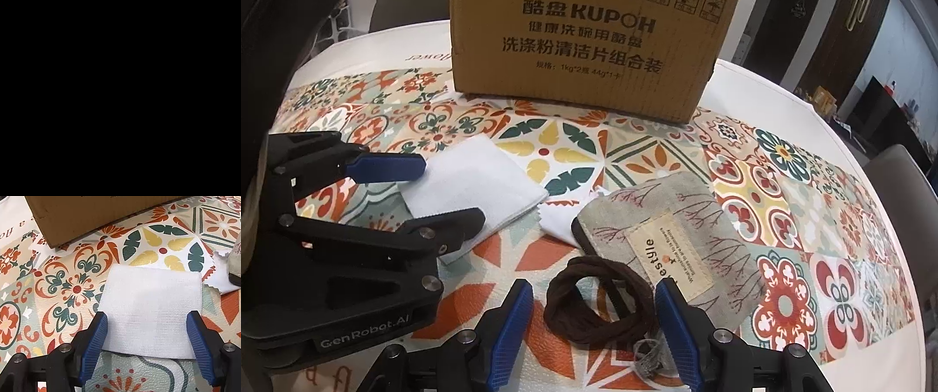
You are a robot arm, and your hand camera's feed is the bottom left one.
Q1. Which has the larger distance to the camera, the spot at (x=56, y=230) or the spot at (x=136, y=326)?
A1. The spot at (x=56, y=230)

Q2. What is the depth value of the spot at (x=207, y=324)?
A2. 0.118 m

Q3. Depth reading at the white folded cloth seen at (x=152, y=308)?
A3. 0.130 m

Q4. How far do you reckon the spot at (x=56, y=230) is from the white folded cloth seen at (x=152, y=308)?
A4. 0.124 m

